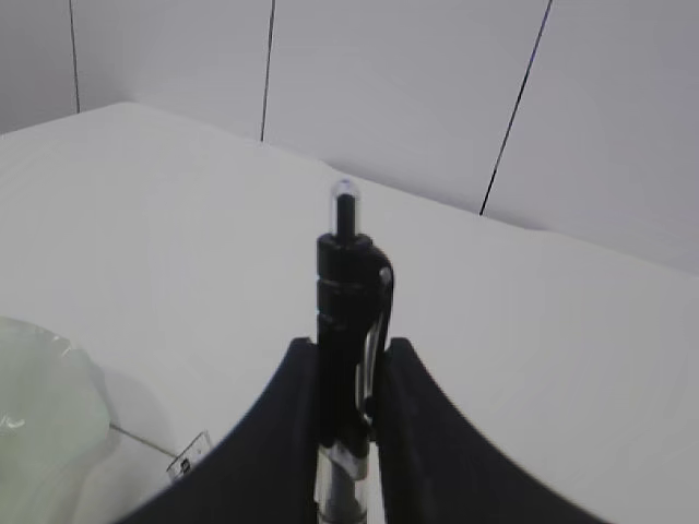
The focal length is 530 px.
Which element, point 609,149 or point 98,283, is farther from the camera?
point 609,149

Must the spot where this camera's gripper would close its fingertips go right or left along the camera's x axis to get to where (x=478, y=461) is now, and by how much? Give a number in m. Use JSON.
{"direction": "right", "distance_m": 0.018}

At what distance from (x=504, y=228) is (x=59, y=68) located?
895 millimetres

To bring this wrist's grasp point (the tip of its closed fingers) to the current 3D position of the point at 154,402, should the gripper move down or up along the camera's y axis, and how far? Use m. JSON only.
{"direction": "down", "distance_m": 0.102}

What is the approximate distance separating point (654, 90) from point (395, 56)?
35.0cm

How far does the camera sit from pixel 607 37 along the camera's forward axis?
0.691 meters

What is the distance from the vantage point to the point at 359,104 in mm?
852

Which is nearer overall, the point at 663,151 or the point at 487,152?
the point at 663,151

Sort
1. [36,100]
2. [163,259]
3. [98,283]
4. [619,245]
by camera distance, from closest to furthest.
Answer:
1. [98,283]
2. [163,259]
3. [619,245]
4. [36,100]

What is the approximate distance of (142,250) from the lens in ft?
1.986

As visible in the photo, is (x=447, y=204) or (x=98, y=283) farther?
(x=447, y=204)

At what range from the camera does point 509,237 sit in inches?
30.96

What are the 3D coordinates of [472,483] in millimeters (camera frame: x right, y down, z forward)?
(15, 30, 67)

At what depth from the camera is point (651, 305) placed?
0.679 m

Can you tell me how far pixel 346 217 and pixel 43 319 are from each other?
47.4cm

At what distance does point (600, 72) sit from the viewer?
2.334 ft

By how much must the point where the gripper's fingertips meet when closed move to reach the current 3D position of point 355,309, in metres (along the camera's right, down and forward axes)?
(0.002, -0.012, -0.012)

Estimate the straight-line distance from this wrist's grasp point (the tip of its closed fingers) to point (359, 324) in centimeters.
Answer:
1.4

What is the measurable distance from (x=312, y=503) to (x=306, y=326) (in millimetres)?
445

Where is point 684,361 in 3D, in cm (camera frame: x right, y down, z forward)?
(35.8, 13.0, 58.3)

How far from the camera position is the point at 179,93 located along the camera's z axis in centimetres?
97.4

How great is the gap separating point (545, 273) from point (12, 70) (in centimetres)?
109.8

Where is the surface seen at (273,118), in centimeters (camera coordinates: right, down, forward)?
(-13.6, -21.2, 92.6)

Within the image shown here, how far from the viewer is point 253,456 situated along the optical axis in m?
0.073

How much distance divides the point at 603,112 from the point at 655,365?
13.55 inches

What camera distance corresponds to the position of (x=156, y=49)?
3.124 ft

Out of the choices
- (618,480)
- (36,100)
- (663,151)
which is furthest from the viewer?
(36,100)
